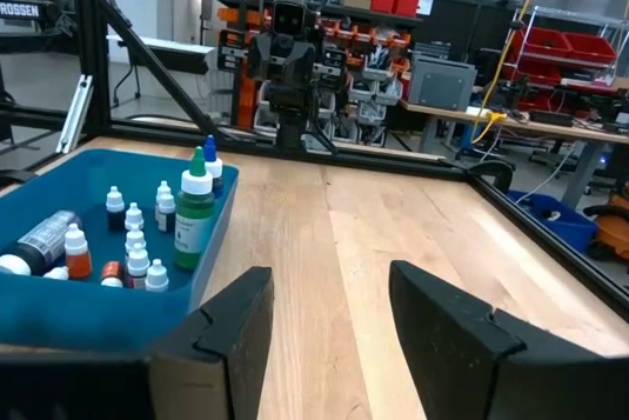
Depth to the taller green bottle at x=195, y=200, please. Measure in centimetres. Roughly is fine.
34 centimetres
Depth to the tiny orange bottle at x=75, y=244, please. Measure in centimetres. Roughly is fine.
31 centimetres
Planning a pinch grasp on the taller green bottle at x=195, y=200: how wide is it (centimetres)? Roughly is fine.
3 centimetres
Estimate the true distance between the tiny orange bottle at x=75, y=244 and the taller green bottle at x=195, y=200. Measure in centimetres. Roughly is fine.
10 centimetres
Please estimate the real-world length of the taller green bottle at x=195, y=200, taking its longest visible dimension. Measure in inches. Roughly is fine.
5 inches
